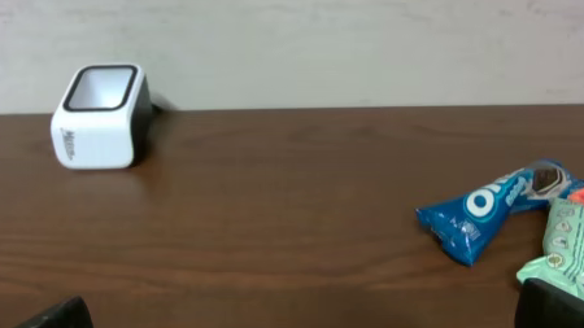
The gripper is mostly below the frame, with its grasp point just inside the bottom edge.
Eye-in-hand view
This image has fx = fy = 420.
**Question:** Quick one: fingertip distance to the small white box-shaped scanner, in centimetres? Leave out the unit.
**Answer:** 42.3

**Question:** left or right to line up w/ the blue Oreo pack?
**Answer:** right

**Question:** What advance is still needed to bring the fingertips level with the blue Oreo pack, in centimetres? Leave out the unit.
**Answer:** 22.4

